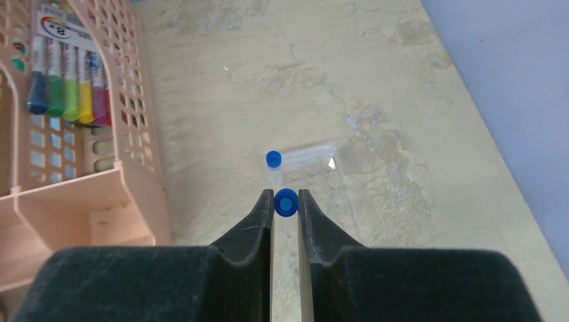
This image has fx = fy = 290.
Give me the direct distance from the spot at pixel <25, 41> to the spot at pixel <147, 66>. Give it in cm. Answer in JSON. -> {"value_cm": 11.9}
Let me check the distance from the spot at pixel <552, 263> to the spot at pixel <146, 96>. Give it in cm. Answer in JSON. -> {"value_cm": 47.6}
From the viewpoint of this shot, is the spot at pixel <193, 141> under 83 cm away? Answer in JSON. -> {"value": true}
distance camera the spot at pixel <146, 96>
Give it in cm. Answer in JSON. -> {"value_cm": 34.5}
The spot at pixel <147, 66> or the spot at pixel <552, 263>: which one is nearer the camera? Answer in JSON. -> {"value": "spot at pixel <552, 263>"}
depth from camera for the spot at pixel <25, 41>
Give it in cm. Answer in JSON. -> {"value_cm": 27.2}
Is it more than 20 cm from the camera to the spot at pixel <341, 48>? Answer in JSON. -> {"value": true}
